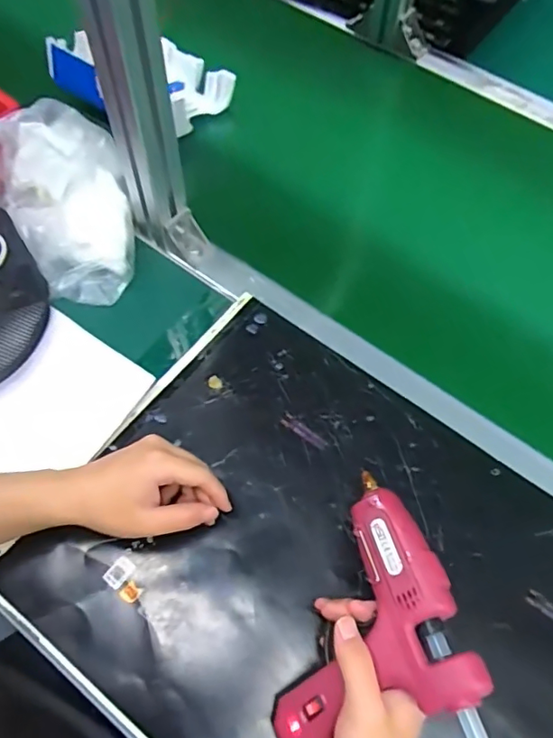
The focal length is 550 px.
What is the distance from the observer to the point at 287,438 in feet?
1.65

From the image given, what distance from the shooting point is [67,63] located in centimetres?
69.9

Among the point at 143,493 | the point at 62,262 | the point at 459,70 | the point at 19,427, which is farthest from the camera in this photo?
the point at 459,70

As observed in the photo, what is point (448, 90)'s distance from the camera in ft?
2.49

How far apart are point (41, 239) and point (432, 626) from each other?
19.70 inches

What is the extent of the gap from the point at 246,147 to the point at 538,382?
57.0cm

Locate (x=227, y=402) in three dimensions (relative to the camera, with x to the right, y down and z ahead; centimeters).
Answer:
(-4.6, 3.3, 51.8)

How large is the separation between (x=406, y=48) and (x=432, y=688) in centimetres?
78.7

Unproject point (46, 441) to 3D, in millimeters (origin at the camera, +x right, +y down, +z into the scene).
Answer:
(-307, 99, 724)

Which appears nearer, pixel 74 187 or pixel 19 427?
pixel 74 187

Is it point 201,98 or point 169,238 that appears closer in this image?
point 169,238

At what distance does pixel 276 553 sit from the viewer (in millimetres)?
456

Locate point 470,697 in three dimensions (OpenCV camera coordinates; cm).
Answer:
(11.4, 19.3, 31.0)

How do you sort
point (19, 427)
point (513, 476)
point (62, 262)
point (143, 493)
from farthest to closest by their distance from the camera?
point (19, 427)
point (62, 262)
point (513, 476)
point (143, 493)

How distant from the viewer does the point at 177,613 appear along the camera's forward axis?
429 mm

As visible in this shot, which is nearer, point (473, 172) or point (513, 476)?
point (513, 476)

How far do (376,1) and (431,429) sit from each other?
0.56 metres

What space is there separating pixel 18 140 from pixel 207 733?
574 millimetres

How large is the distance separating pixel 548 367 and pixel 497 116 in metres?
0.38

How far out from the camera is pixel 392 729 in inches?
12.64

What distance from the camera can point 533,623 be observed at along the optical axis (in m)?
0.44

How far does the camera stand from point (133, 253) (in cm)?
59.0

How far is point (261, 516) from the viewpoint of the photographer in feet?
1.54
